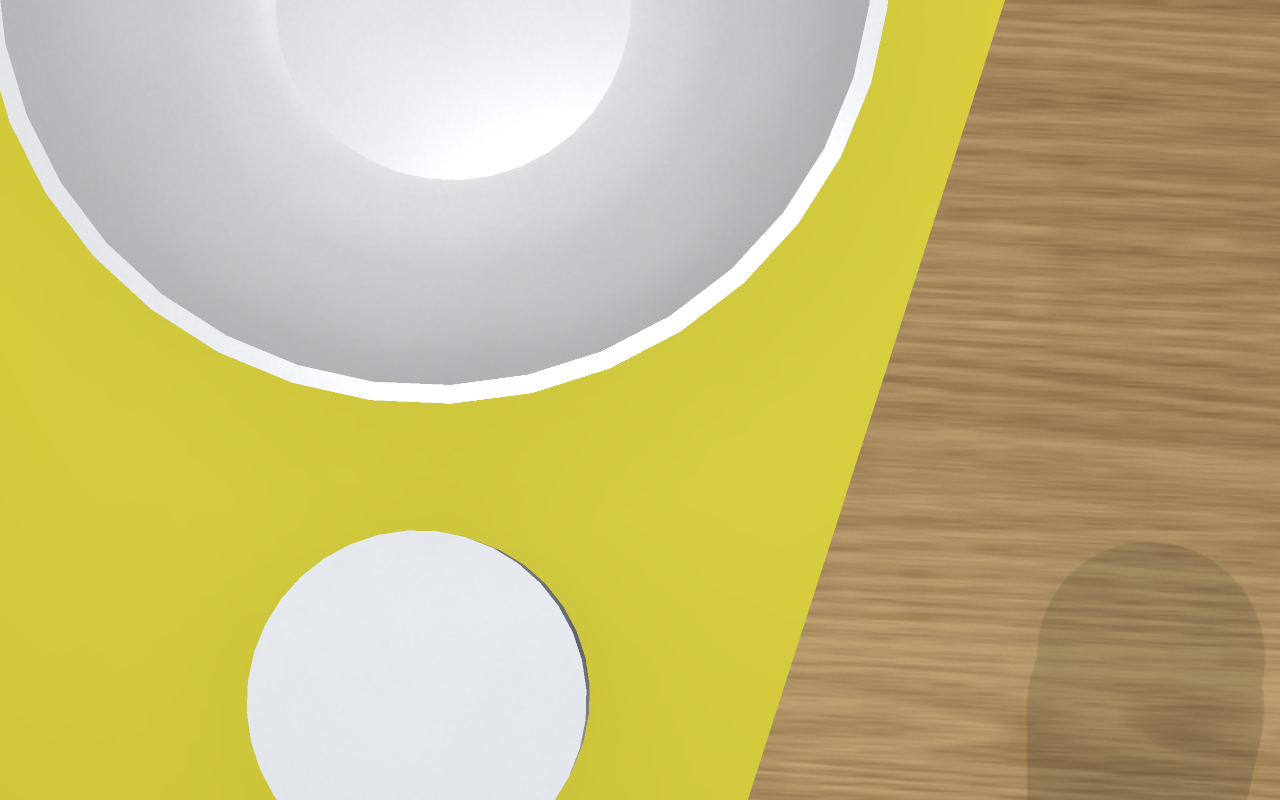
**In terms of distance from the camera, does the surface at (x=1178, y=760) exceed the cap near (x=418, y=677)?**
yep

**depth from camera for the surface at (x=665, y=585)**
It's about 43.9 centimeters away.

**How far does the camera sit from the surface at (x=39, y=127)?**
It's 40.6 centimeters away.

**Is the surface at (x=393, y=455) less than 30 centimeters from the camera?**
nope

